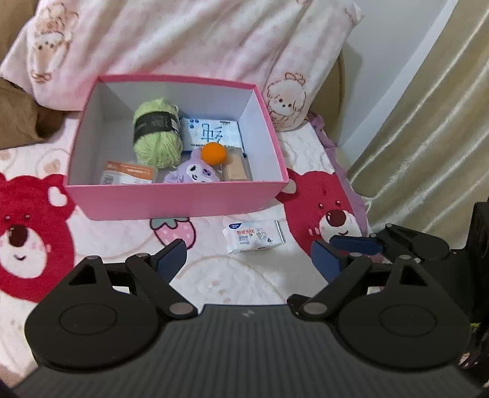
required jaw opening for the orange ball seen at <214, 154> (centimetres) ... 4
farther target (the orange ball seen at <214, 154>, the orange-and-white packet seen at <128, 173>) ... orange ball
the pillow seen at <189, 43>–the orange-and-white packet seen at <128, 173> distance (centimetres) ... 23
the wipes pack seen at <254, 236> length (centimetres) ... 9
